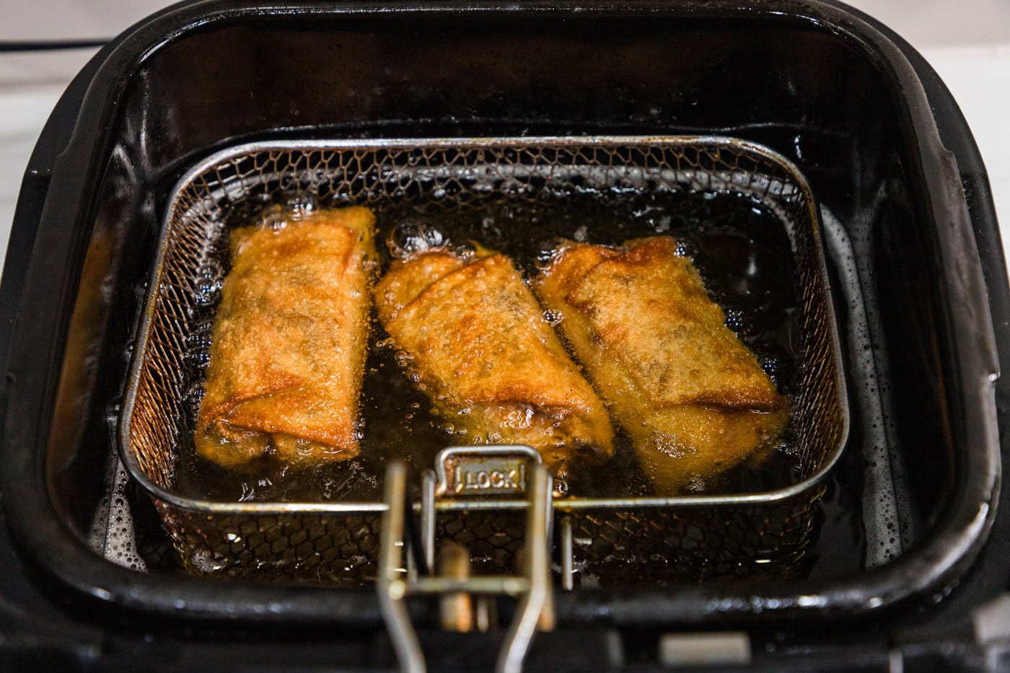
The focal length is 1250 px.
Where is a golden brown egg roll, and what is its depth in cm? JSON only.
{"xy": [291, 342], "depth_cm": 39.4}
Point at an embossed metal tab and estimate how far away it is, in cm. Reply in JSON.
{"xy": [485, 470], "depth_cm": 33.3}
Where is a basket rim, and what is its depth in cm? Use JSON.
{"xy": [470, 503], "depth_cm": 32.8}
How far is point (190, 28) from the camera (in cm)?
39.9
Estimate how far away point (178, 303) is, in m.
0.404
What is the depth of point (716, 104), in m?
0.422
